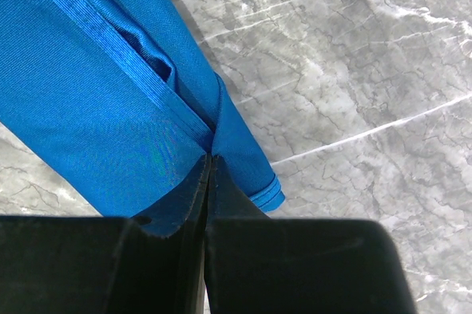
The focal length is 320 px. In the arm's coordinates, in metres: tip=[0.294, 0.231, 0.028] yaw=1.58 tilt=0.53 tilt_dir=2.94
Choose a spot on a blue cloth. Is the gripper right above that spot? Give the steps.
Blue cloth: pixel (81, 54)
Going straight down, the gripper lands at: (208, 149)
Offset right in the image ≈ -0.052 m
Offset up in the image ≈ 0.052 m
Image right, in the arm's axes = (cos(yaw), sin(yaw)) = (cos(1.58), sin(1.58)) = (-0.009, 1.000)
Image up, in the arm's axes = (-sin(yaw), cos(yaw)) = (-1.000, -0.009)
Move = offset right × image right + offset up × image up = -0.052 × (-0.009, 1.000) + 0.052 × (-1.000, -0.009) = (-0.052, -0.052) m
Goal = tip + move = (0.294, 0.231) + (-0.052, -0.052) = (0.242, 0.179) m
Length of the move = √((-0.052)² + (-0.052)²) = 0.074 m
Lined up (within 0.02 m)? 0.074 ≥ 0.02, so no
